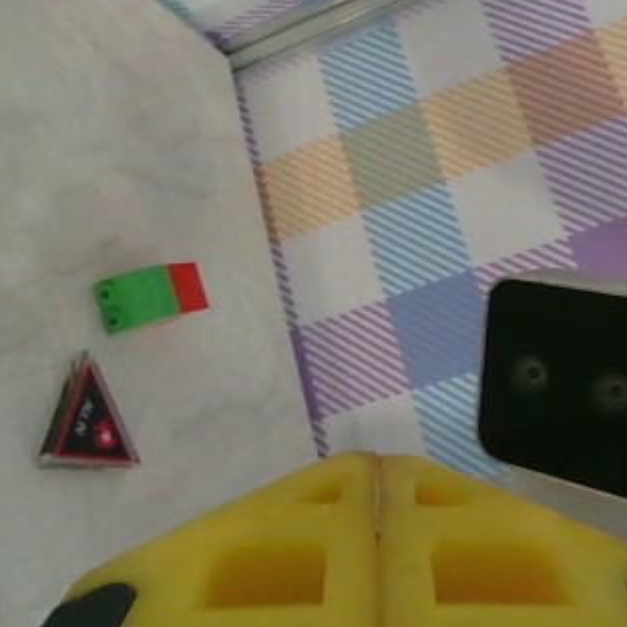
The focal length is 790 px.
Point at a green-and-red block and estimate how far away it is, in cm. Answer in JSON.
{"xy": [151, 294], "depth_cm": 46.1}
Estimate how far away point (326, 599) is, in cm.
6.1
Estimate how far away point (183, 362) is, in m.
0.520
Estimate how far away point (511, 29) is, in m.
0.767
